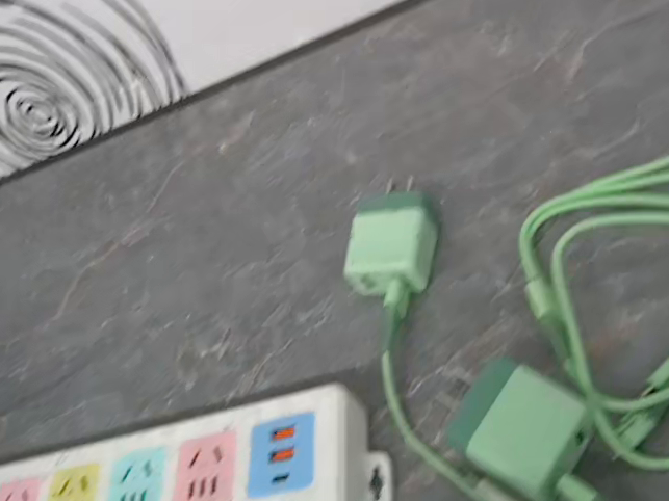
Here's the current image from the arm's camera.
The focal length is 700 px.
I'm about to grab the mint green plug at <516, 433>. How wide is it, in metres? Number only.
0.048
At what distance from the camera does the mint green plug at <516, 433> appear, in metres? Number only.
0.273
